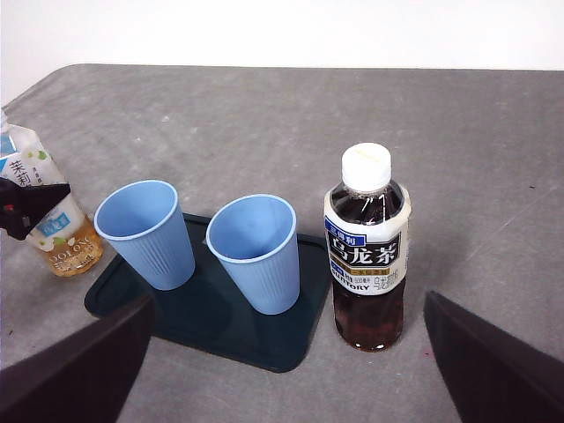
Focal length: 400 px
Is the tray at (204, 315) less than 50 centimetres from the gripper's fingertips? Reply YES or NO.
YES
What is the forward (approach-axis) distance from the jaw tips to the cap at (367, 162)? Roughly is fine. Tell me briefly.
Something like 14 centimetres.
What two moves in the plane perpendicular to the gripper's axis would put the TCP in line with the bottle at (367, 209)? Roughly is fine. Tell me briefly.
Shift 5 centimetres right and 2 centimetres down.
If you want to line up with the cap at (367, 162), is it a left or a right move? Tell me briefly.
Looks like right.
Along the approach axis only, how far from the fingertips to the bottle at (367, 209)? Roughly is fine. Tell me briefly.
14 centimetres in the pointing direction.
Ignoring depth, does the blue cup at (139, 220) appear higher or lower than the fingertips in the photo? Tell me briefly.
In the photo, the blue cup at (139, 220) appears higher than the fingertips.
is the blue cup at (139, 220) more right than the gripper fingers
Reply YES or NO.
NO
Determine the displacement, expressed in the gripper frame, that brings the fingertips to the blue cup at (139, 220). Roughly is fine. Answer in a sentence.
The gripper should go 16 centimetres left, 10 centimetres down and 30 centimetres forward.
